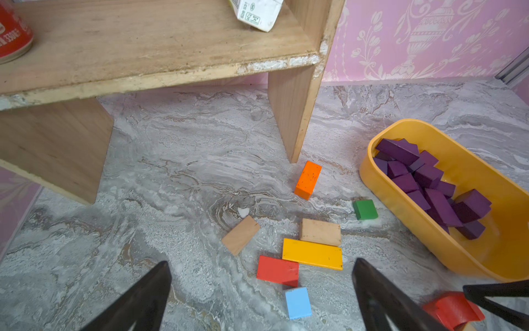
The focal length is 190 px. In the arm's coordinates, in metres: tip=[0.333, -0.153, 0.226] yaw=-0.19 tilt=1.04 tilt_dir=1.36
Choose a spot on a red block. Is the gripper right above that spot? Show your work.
Red block: pixel (276, 270)
Where the gripper would land: (256, 282)
Gap right in the picture ≈ 0.028 m
Gap up in the picture ≈ 0.014 m
Picture right, in the arm's axes = (cos(yaw), sin(yaw)) = (cos(-0.19), sin(-0.19)) = (0.982, -0.189)
Picture up, in the arm's axes = (-sin(yaw), cos(yaw)) = (0.189, 0.982)
Move = gap right * picture right + gap up * picture up = 0.028 * (0.982, -0.189) + 0.014 * (0.189, 0.982) = (0.030, 0.008) m
Target = tip + move = (0.333, -0.153) + (0.030, 0.008) = (0.363, -0.145) m
Distance to move = sqrt(0.030^2 + 0.008^2) = 0.031 m
Lined up (within 0.02 m)? 0.031 >= 0.02, so no
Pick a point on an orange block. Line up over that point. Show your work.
Orange block: pixel (309, 176)
Where the gripper would land: (256, 282)
Gap right in the picture ≈ 0.091 m
Gap up in the picture ≈ 0.152 m
Picture right, in the arm's axes = (cos(yaw), sin(yaw)) = (cos(-0.19), sin(-0.19)) = (0.982, -0.189)
Picture up, in the arm's axes = (-sin(yaw), cos(yaw)) = (0.189, 0.982)
Move = gap right * picture right + gap up * picture up = 0.091 * (0.982, -0.189) + 0.152 * (0.189, 0.982) = (0.118, 0.132) m
Target = tip + move = (0.333, -0.153) + (0.118, 0.132) = (0.451, -0.021) m
Distance to move = sqrt(0.118^2 + 0.132^2) = 0.177 m
Lined up already (within 0.02 m)? 0.177 >= 0.02, so no
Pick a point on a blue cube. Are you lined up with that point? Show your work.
Blue cube: pixel (298, 304)
Where the gripper would land: (256, 282)
Gap right in the picture ≈ 0.053 m
Gap up in the picture ≈ -0.023 m
Picture right, in the arm's axes = (cos(yaw), sin(yaw)) = (cos(-0.19), sin(-0.19)) = (0.982, -0.189)
Picture up, in the arm's axes = (-sin(yaw), cos(yaw)) = (0.189, 0.982)
Move = gap right * picture right + gap up * picture up = 0.053 * (0.982, -0.189) + (-0.023) * (0.189, 0.982) = (0.048, -0.033) m
Target = tip + move = (0.333, -0.153) + (0.048, -0.033) = (0.381, -0.186) m
Distance to move = sqrt(0.048^2 + (-0.033)^2) = 0.058 m
Lined up (within 0.02 m)? 0.058 >= 0.02, so no
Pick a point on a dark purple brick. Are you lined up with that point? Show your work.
Dark purple brick: pixel (441, 211)
Where the gripper would land: (256, 282)
Gap right in the picture ≈ 0.292 m
Gap up in the picture ≈ 0.089 m
Picture right, in the arm's axes = (cos(yaw), sin(yaw)) = (cos(-0.19), sin(-0.19)) = (0.982, -0.189)
Picture up, in the arm's axes = (-sin(yaw), cos(yaw)) = (0.189, 0.982)
Move = gap right * picture right + gap up * picture up = 0.292 * (0.982, -0.189) + 0.089 * (0.189, 0.982) = (0.304, 0.032) m
Target = tip + move = (0.333, -0.153) + (0.304, 0.032) = (0.637, -0.121) m
Distance to move = sqrt(0.304^2 + 0.032^2) = 0.306 m
Lined up (within 0.02 m)? 0.306 >= 0.02, so no
